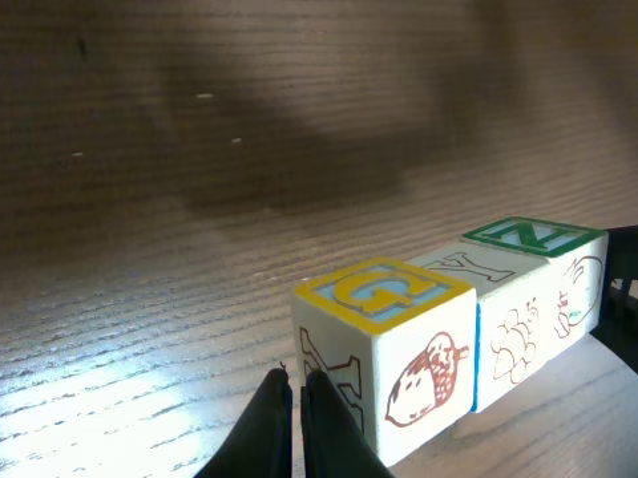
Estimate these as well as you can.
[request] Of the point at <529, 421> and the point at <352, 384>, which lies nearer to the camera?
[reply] the point at <352, 384>
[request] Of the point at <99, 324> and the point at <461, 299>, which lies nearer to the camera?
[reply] the point at <461, 299>
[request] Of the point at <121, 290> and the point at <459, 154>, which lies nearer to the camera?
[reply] the point at <121, 290>
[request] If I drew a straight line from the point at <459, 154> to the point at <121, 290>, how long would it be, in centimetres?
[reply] 15.8cm
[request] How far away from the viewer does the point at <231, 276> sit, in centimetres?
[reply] 15.2cm
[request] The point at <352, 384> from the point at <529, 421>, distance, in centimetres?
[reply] 22.1cm
